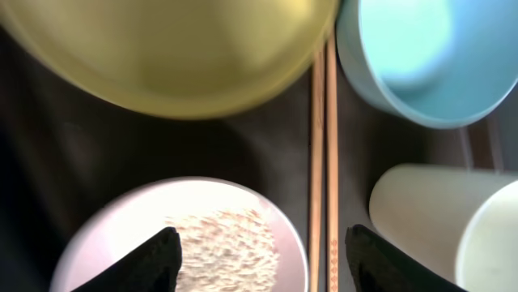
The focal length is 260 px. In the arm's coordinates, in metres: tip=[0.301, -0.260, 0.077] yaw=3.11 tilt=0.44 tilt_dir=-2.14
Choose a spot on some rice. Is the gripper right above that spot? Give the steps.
Rice: at (231, 255)
Going straight down, the gripper lands at: (234, 194)
Error right in the image ≈ -0.001 m
Error up in the image ≈ -0.041 m
Image right, in the arm's axes = (cos(yaw), sin(yaw)) = (cos(3.11), sin(3.11)) = (-1.000, 0.032)
Image up, in the arm's axes = (-sin(yaw), cos(yaw)) = (-0.032, -1.000)
Move = error right * image right + error up * image up = -0.001 * (-1.000, 0.032) + (-0.041) * (-0.032, -1.000) = (0.002, 0.041) m
Goal = tip + move = (0.301, -0.260) + (0.002, 0.041) = (0.303, -0.219) m
Distance to move = sqrt(0.002^2 + 0.041^2) = 0.041 m
Lined up (within 0.02 m)? 0.041 >= 0.02, so no
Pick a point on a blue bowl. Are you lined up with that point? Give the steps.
Blue bowl: at (429, 49)
Going straight down, the gripper lands at: (234, 194)
Error right in the image ≈ 0.141 m
Error up in the image ≈ 0.097 m
Image right, in the arm's axes = (cos(yaw), sin(yaw)) = (cos(3.11), sin(3.11)) = (-1.000, 0.032)
Image up, in the arm's axes = (-sin(yaw), cos(yaw)) = (-0.032, -1.000)
Move = error right * image right + error up * image up = 0.141 * (-1.000, 0.032) + 0.097 * (-0.032, -1.000) = (-0.144, -0.092) m
Goal = tip + move = (0.301, -0.260) + (-0.144, -0.092) = (0.157, -0.352) m
Distance to move = sqrt((-0.144)^2 + (-0.092)^2) = 0.171 m
Lined up (within 0.02 m)? 0.171 >= 0.02, so no
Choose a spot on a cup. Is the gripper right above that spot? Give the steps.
Cup: at (443, 209)
Going straight down, the gripper lands at: (234, 194)
Error right in the image ≈ 0.097 m
Error up in the image ≈ 0.001 m
Image right, in the arm's axes = (cos(yaw), sin(yaw)) = (cos(3.11), sin(3.11)) = (-1.000, 0.032)
Image up, in the arm's axes = (-sin(yaw), cos(yaw)) = (-0.032, -1.000)
Move = error right * image right + error up * image up = 0.097 * (-1.000, 0.032) + 0.001 * (-0.032, -1.000) = (-0.097, 0.002) m
Goal = tip + move = (0.301, -0.260) + (-0.097, 0.002) = (0.204, -0.258) m
Distance to move = sqrt((-0.097)^2 + 0.002^2) = 0.097 m
Lined up (within 0.02 m)? 0.097 >= 0.02, so no
